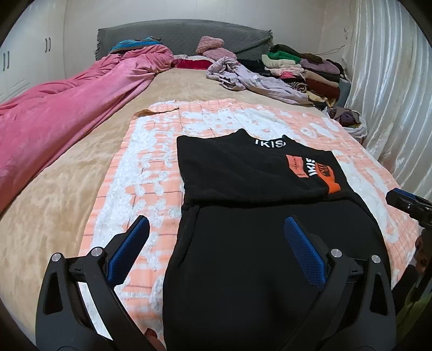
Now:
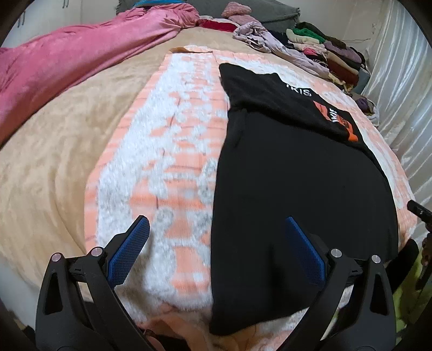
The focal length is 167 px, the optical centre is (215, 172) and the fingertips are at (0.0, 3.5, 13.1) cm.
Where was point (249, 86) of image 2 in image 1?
[204, 169]
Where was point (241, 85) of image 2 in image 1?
[197, 168]
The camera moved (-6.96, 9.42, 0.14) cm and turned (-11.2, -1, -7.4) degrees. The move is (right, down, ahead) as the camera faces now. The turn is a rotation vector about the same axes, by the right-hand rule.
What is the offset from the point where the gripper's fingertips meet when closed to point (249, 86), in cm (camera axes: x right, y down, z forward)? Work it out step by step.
Match in image 1: (204, 169)
Lens distortion: too large to triangulate
Depth by eye ≈ 26.8 cm
Right of the camera ≈ 6.1 cm
Down from the camera ≈ -15.4 cm
From the fingertips = (right, down, depth) − fingertips = (6.1, -15.4, 26.8) − (0.0, 3.5, 13.1) = (6.1, -18.9, 13.7) cm
Between the fingers? no
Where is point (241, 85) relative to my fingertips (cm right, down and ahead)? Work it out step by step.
Match in image 1: (197, 168)
Lens distortion: too large to triangulate
Depth by eye ≈ 26.9 cm
Right of the camera ≈ 4.7 cm
Down from the camera ≈ -15.7 cm
From the fingertips = (right, down, depth) − fingertips = (4.7, -15.7, 26.9) − (0.0, 3.5, 13.1) = (4.7, -19.2, 13.8) cm
Between the fingers? no
